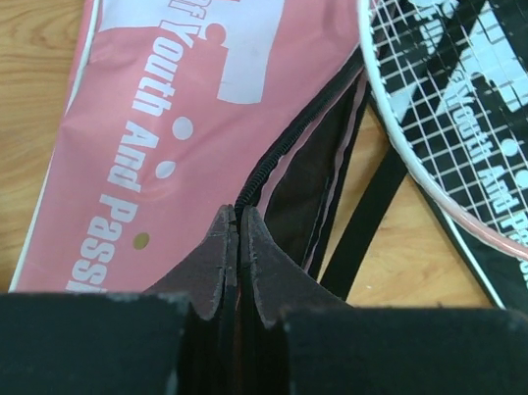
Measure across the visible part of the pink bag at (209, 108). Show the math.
Actual span ≈ 18.5 cm
Endpoints: (67, 108), (363, 108)
Span in pixels = 363 − 67 = 296 px
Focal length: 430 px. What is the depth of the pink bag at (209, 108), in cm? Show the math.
Depth = focal length × actual span / span in pixels = 430 × 18.5 / 296 = 26.9 cm
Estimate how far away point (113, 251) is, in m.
0.257
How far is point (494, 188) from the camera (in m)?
0.297
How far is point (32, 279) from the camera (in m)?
0.259
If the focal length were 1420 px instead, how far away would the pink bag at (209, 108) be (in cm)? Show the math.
Depth = focal length × actual span / span in pixels = 1420 × 18.5 / 296 = 88.8 cm
